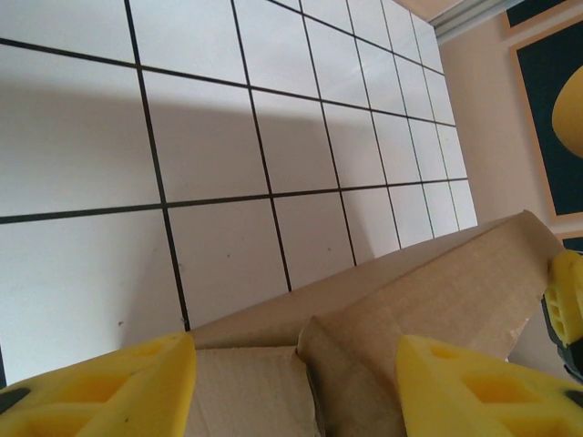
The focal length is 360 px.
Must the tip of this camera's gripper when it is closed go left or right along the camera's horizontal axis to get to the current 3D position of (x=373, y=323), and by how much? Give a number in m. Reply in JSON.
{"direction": "right", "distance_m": 0.024}

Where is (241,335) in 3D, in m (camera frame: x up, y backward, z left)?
(-0.043, -0.133, 0.018)

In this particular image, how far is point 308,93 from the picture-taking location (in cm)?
37.8

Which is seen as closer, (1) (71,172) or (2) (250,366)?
(2) (250,366)

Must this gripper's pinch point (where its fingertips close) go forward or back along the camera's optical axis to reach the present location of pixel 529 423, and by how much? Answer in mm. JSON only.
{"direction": "back", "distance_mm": 35}

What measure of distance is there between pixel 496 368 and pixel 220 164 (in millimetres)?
246

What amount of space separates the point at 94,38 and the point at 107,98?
0.041 m

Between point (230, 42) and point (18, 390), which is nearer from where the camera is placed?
point (18, 390)

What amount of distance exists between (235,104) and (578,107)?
0.610 metres

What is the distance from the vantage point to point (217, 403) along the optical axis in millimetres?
147

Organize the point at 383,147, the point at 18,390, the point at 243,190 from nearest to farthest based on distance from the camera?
the point at 18,390 < the point at 243,190 < the point at 383,147

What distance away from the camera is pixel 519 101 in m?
0.651

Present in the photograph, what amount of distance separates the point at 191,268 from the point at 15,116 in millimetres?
135

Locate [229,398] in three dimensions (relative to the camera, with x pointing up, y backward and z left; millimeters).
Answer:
(-69, -139, 24)

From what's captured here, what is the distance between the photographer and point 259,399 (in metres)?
0.124

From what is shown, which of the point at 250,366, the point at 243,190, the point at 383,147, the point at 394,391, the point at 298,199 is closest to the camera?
the point at 394,391

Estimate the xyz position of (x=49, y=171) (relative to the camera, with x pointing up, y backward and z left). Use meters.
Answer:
(0.028, -0.203, 0.137)

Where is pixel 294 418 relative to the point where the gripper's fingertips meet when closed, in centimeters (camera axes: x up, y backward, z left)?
(-2.7, -1.7, 0.0)

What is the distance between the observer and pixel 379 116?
1.561ft

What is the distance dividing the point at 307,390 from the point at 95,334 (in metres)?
0.156

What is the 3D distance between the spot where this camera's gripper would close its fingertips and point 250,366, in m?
0.038

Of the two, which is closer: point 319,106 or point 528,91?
point 319,106

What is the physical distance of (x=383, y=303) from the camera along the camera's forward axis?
11.8 cm

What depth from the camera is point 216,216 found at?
275mm

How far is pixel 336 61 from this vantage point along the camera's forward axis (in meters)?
0.426

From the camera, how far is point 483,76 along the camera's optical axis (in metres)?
0.685

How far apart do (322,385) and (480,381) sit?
0.044 m
